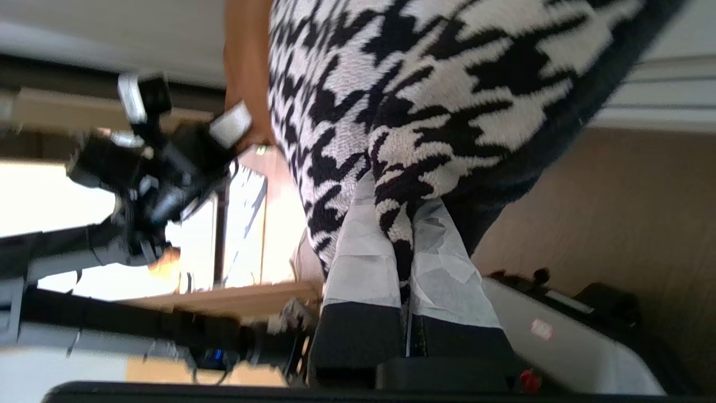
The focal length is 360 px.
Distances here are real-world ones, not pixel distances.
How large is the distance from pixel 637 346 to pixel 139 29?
760 mm

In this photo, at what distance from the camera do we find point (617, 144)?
655 mm

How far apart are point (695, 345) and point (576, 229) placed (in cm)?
25.1

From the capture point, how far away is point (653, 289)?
610 mm

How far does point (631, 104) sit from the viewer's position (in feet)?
1.90

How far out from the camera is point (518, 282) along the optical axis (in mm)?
600

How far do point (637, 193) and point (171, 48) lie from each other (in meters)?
0.80

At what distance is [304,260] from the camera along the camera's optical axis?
2.33 meters

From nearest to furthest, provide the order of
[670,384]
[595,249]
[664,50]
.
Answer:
[670,384]
[664,50]
[595,249]

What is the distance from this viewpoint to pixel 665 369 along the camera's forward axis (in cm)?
40.9

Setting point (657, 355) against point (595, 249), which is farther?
point (595, 249)

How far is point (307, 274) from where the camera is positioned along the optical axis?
2.25 m

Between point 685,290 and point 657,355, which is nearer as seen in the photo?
point 657,355

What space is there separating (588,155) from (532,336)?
0.39 m

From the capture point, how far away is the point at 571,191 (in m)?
0.73

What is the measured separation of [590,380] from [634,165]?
15.67 inches

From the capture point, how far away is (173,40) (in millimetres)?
500

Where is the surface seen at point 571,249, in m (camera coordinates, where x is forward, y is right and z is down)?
(0.727, 0.428, 0.093)

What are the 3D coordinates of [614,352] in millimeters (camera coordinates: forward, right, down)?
(431, 307, 181)

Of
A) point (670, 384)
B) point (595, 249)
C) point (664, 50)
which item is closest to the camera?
point (670, 384)

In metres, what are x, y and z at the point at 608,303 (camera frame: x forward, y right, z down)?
(0.581, 0.405, 0.163)

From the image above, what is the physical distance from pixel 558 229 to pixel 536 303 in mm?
286

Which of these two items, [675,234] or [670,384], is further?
[675,234]
